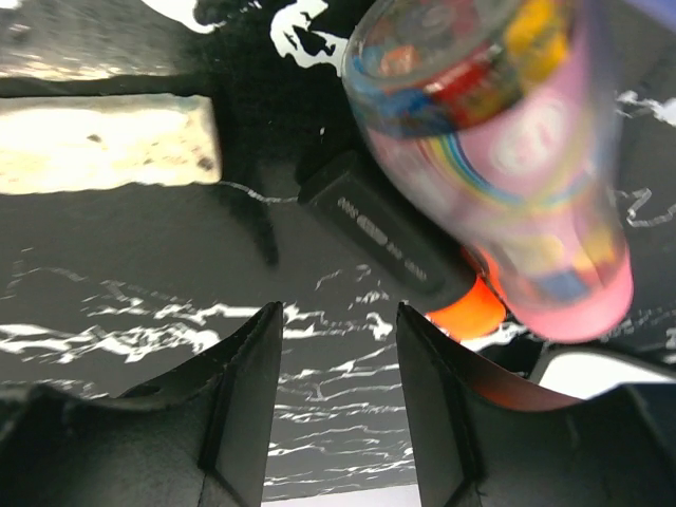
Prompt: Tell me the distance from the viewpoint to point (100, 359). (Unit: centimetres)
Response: 17.7 cm.

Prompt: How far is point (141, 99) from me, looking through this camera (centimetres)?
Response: 9.7 cm.

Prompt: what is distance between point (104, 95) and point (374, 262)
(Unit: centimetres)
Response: 8.9 cm.

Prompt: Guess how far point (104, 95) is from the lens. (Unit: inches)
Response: 3.9 in.

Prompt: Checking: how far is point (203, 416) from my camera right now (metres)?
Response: 0.067 m.

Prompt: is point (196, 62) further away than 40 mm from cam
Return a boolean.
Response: True

